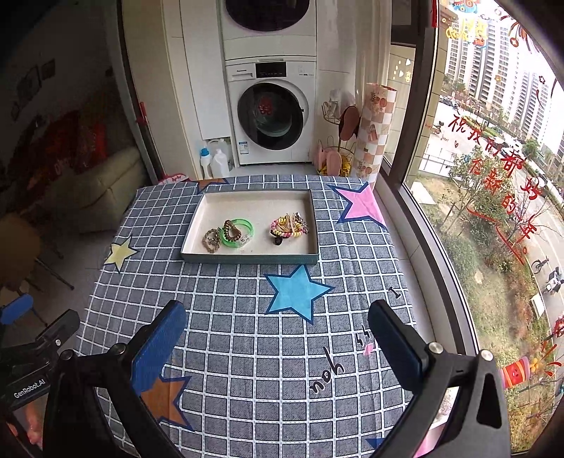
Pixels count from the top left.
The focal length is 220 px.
(1) What's the depth to point x=454, y=258, in millimeters? Reply in plain English.
Solution: Measured from the camera, point x=454, y=258 is 821 mm away.
(2) what depth is point x=436, y=140 at
In millimeters, please. Reply in plain English.
Solution: The distance between the lens and point x=436, y=140 is 831 mm.
(3) Is point x=262, y=140 less than 2700 mm from the camera? Yes or no?
Solution: Yes.
(4) Depth estimate for point x=204, y=146, please. In millimeters, please. Reply in plain English.
Solution: From where the picture was taken, point x=204, y=146 is about 1507 mm away.
(5) farther from camera: point x=339, y=87 than point x=292, y=94? Yes or no?
Solution: Yes.
